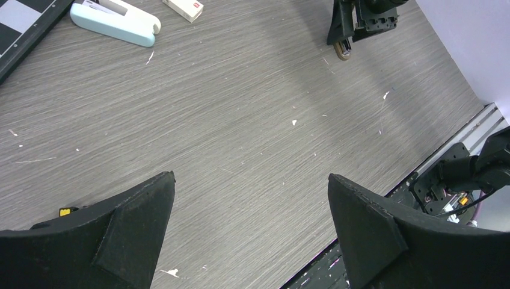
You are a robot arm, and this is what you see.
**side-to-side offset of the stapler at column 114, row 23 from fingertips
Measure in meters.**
left 0.183

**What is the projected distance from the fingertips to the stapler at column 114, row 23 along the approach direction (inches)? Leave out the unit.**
10.3

